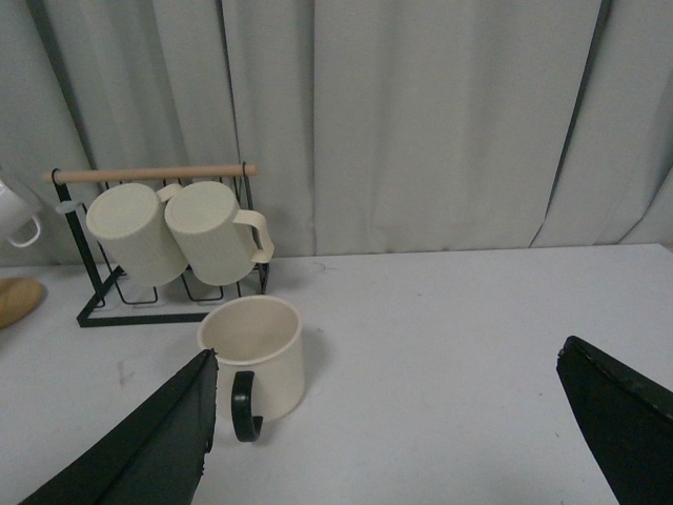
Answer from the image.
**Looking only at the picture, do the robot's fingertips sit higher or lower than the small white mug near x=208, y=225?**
The robot's fingertips are lower in the picture.

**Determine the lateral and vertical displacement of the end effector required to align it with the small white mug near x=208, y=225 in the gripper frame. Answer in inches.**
It's 5.5 in to the left and 4.5 in down in the gripper's frame.

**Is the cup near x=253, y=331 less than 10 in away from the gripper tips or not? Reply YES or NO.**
NO

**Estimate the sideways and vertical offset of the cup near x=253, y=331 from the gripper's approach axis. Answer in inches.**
The alignment correction needed for the cup near x=253, y=331 in the gripper's own frame is 3.8 in to the left and 8.6 in down.

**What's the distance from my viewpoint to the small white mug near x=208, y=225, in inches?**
16.8 in, roughly.

